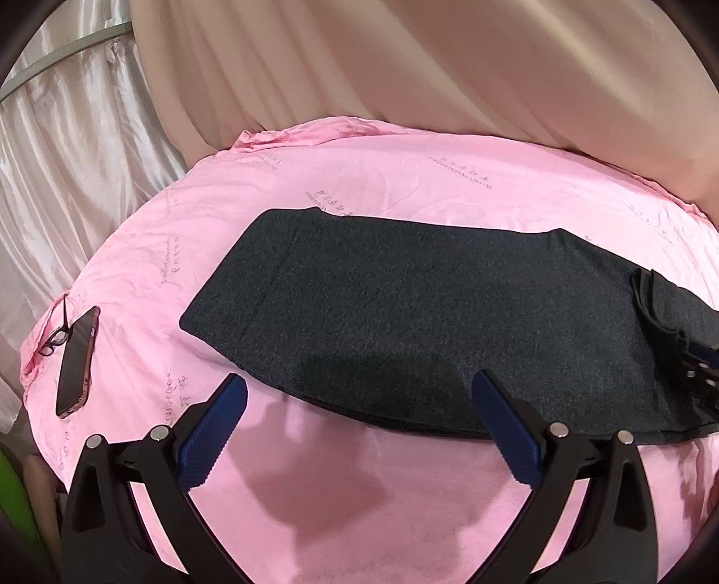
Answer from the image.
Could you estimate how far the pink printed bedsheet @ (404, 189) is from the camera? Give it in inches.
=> 13.5 inches from the camera.
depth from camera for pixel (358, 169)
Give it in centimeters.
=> The depth is 39.6 centimeters.
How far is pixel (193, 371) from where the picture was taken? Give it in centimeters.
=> Depth: 19.4 centimeters.
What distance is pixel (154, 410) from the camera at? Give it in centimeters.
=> 16.9 centimeters.
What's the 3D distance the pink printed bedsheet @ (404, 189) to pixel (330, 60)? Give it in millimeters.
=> Just about 281 millimeters.
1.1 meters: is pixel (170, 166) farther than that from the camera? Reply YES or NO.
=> NO
